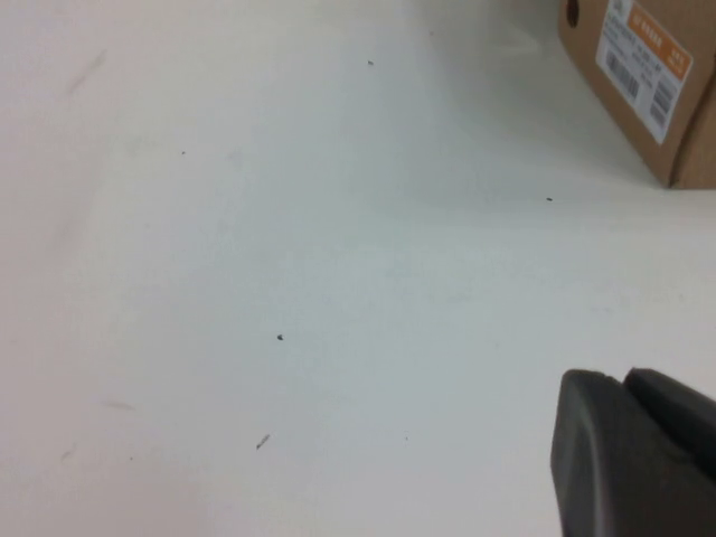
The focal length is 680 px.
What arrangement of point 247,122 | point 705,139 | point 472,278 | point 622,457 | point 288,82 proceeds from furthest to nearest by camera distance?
point 288,82 > point 247,122 > point 705,139 > point 472,278 > point 622,457

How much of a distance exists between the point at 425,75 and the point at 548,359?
261mm

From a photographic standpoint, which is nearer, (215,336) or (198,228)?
(215,336)

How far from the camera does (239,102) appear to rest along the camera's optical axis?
43.8 centimetres

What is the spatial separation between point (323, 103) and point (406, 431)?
0.840 ft

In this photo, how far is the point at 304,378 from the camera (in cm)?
27.1

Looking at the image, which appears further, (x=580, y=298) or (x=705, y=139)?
(x=705, y=139)

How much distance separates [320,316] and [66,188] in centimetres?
16.6

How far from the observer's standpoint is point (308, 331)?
29.0cm

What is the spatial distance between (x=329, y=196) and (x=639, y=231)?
0.160m

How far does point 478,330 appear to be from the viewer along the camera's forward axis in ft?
0.962

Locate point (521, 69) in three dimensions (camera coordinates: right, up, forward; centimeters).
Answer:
(11.8, 15.1, 48.1)

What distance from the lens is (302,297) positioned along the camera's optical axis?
0.306 m

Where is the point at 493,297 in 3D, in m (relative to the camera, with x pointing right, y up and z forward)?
(0.064, -0.006, 0.309)

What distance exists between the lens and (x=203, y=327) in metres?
0.290

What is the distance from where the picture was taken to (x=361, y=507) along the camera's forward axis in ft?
0.756

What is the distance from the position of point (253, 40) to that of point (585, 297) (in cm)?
32.7

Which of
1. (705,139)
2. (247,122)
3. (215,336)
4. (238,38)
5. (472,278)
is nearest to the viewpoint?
(215,336)

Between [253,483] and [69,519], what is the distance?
0.197 ft

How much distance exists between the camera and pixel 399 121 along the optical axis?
0.424 m

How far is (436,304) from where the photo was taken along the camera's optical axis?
0.304 metres

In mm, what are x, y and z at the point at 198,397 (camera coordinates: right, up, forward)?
(-60, -44, 263)

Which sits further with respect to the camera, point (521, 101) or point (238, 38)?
point (238, 38)
